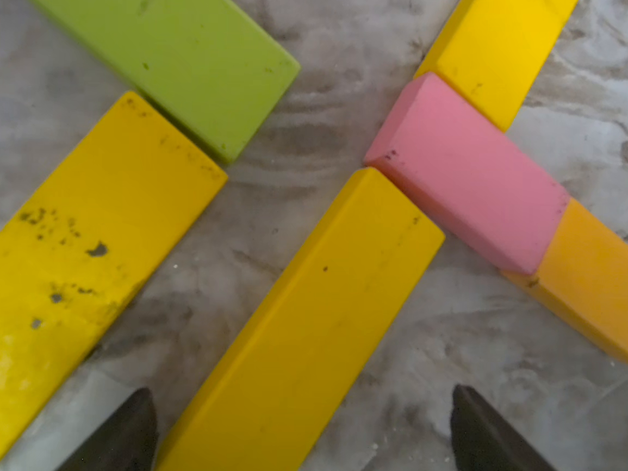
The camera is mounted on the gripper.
pre-approach gripper alignment for the plain yellow bar near (299, 345):
Left by 0.2 centimeters and up by 1.5 centimeters.
the plain yellow bar near (299, 345) distance to camera:
9.3 centimeters.
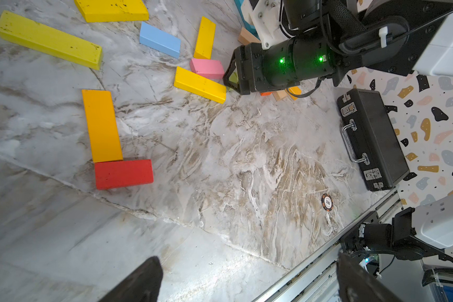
the red block near (123, 174) distance to camera:
22.3 centimeters.
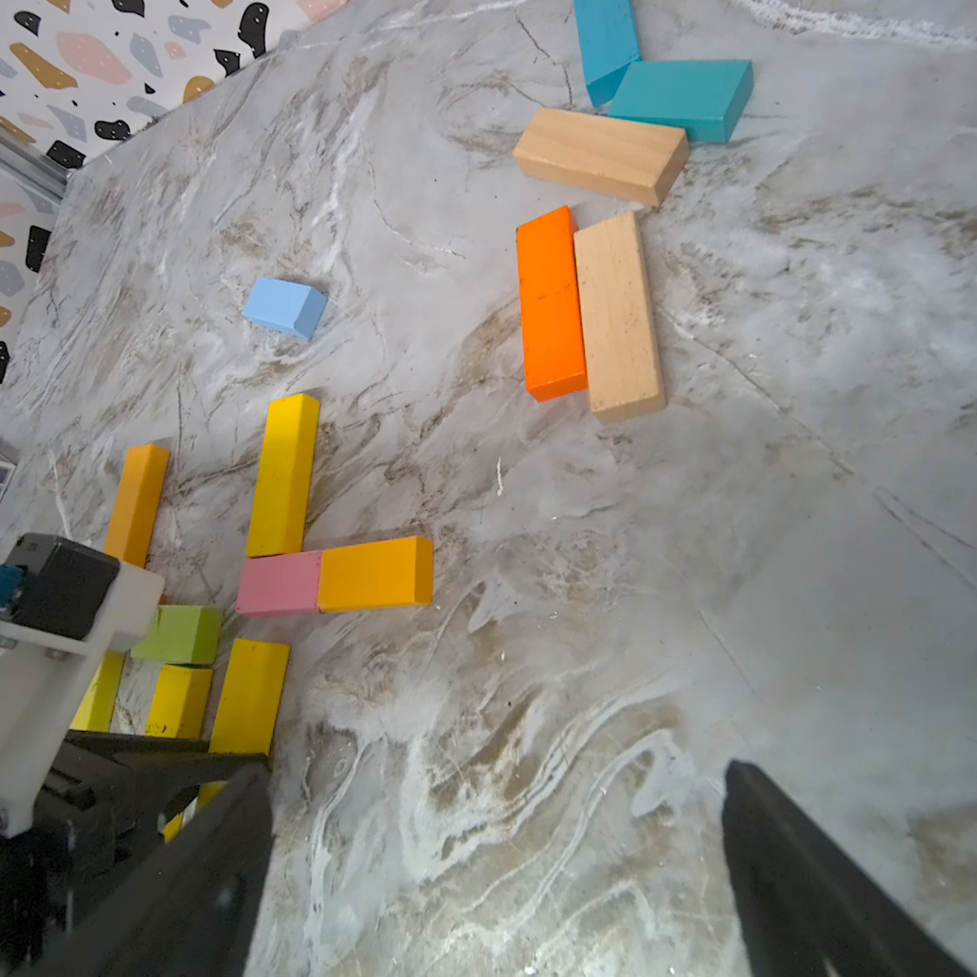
the orange block near (548, 305) distance to camera:
26.3 centimeters.
